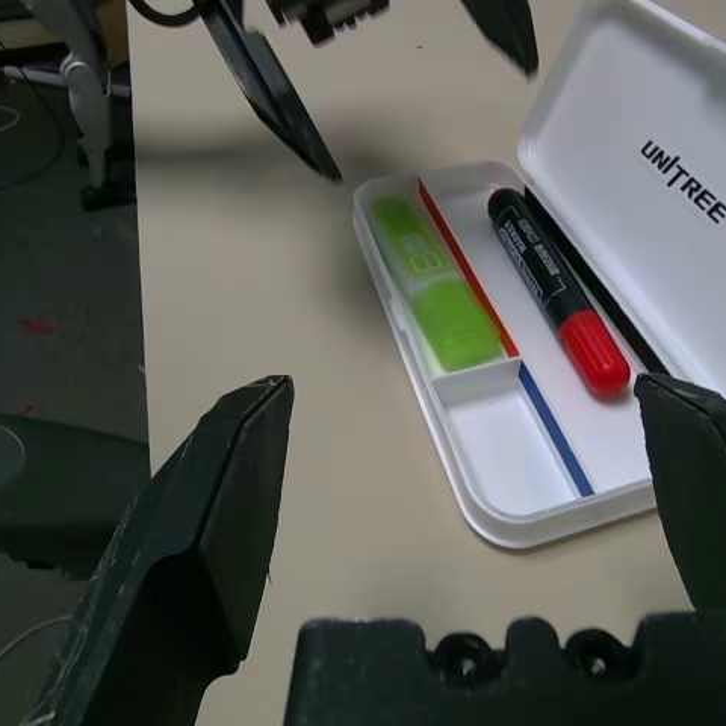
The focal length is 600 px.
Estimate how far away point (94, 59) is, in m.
1.365
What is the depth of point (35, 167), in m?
1.701
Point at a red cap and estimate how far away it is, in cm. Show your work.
Location: (590, 347)
Edge pixels: (575, 367), (614, 343)
Span in pixels = √((614 − 575)² + (367 − 343)²) = 46 px
True span ≈ 1.7 cm
Depth = focal length × true span ÷ span in pixels = 600 × 1.7 ÷ 46 = 22.2 cm
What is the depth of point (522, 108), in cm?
37.2
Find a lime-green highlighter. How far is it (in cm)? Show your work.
Location: (456, 325)
Edge pixels: (405, 297), (456, 266)
Span in pixels = √((456 − 405)² + (297 − 266)²) = 60 px
True span ≈ 2.5 cm
Depth = focal length × true span ÷ span in pixels = 600 × 2.5 ÷ 60 = 25.0 cm
